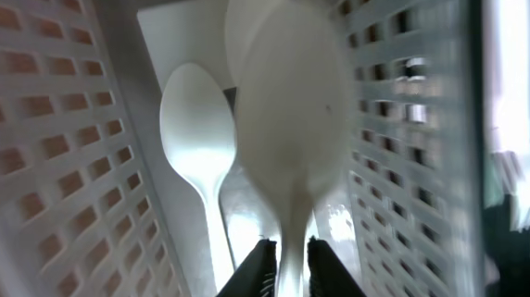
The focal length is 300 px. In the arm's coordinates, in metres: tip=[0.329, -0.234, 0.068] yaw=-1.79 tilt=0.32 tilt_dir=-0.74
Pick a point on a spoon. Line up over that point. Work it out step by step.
Spoon: pixel (196, 117)
Spot straight below the gripper: (265, 186)
Offset right in the image ≈ -0.035 m
Offset up in the image ≈ 0.037 m
Image right, in the arm's axes = (cos(yaw), sin(yaw)) = (cos(-1.79), sin(-1.79)) = (-0.217, -0.976)
Image up, in the arm's axes = (-sin(yaw), cos(yaw)) = (0.976, -0.217)
Move = offset right · image right + offset up · image up = -0.035 · (-0.217, -0.976) + 0.037 · (0.976, -0.217) = (0.044, 0.026) m
New position = tip + move = (0.329, -0.234) + (0.044, 0.026) = (0.373, -0.208) m
Length of the move = √(0.044² + 0.026²) = 0.051 m
Already lined up (within 0.02 m)? 0.051 ≥ 0.02, so no
